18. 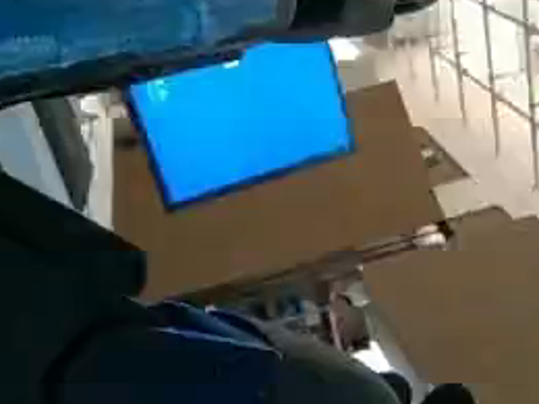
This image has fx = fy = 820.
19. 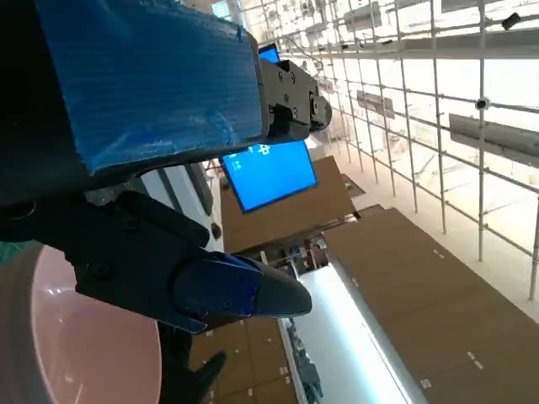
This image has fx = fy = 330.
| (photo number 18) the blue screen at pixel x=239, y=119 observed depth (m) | 1.33 |
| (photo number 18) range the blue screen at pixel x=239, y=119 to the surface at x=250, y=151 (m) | 0.06 |
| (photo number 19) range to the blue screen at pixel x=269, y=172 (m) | 1.34 |
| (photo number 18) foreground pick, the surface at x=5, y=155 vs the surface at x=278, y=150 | surface at x=5, y=155 |
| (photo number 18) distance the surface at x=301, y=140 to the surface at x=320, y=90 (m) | 0.09 |
